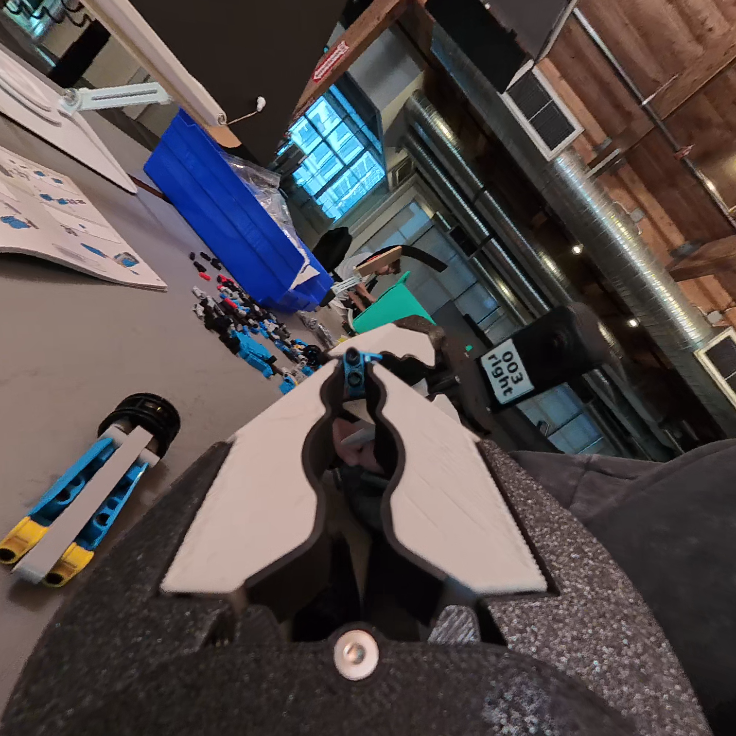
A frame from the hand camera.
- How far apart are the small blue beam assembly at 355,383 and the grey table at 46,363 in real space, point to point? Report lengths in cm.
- 16.4 centimeters
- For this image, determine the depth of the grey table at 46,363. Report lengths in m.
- 0.192 meters
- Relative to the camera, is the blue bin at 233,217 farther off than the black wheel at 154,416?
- yes
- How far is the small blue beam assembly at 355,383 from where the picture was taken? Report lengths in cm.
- 14.1 centimeters
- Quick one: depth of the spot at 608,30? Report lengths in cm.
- 326.4 centimeters
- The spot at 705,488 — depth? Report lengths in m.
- 0.284 meters
